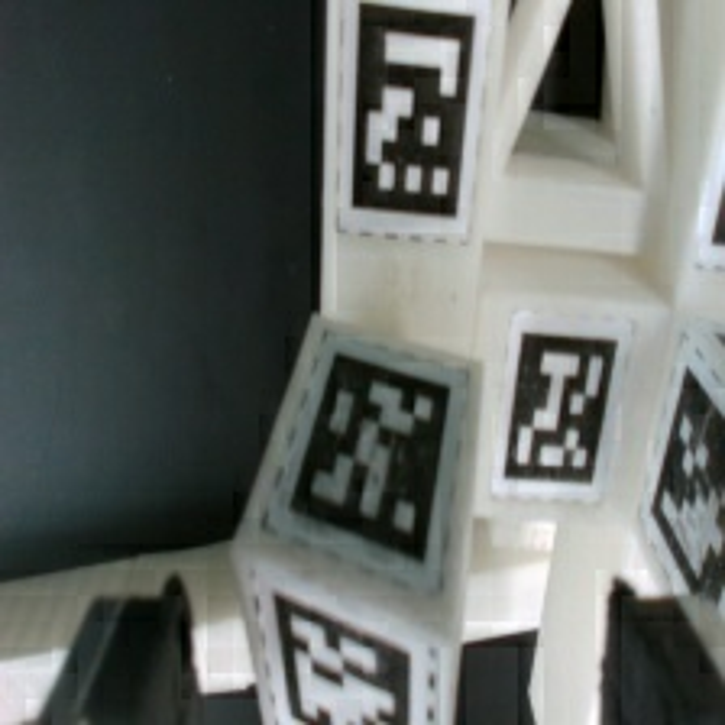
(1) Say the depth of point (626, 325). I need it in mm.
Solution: about 103 millimetres
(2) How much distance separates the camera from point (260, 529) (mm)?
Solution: about 74 millimetres
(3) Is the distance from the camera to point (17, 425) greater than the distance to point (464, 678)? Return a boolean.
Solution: false
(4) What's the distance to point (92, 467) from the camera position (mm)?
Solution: about 221 millimetres
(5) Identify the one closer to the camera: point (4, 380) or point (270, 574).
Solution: point (270, 574)
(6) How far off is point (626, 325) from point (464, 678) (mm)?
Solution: about 185 millimetres
